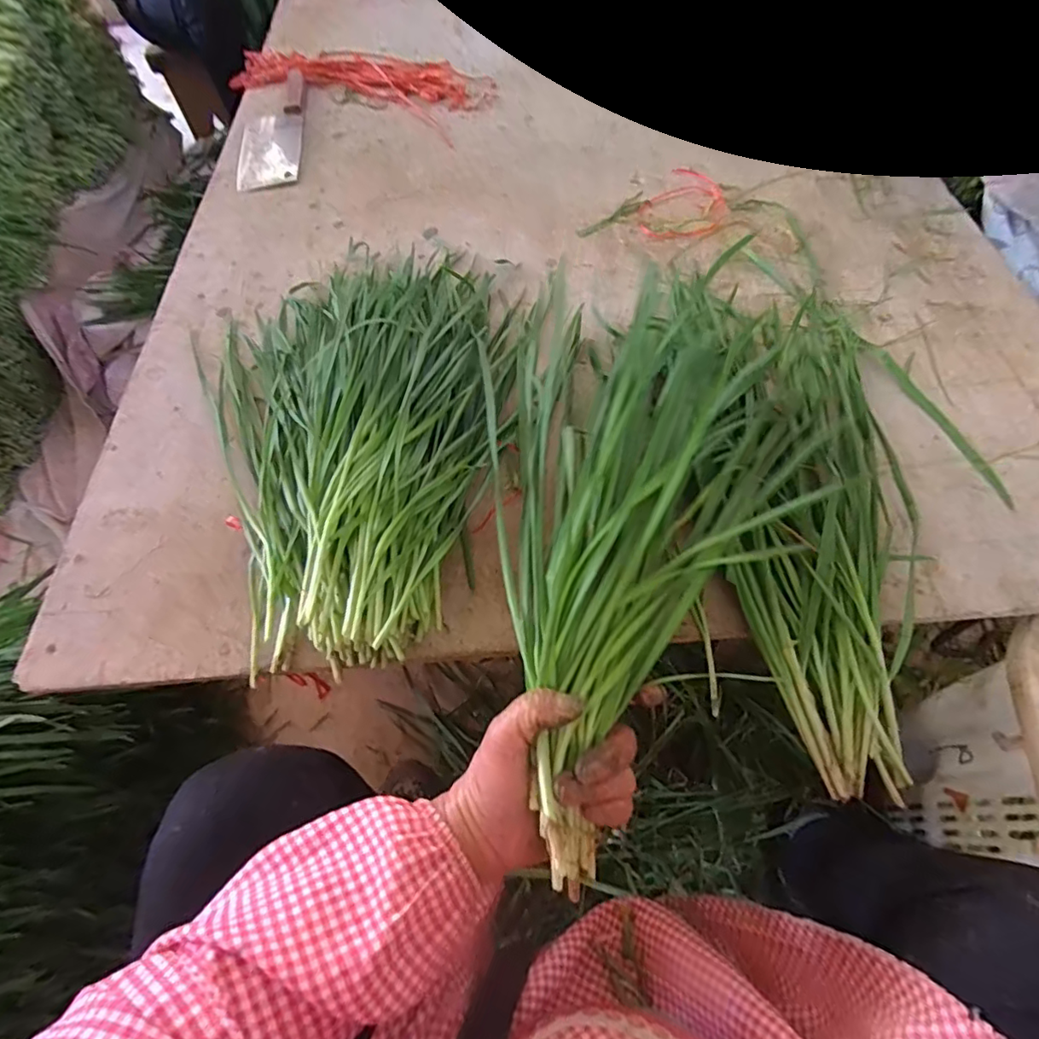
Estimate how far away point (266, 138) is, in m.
0.78
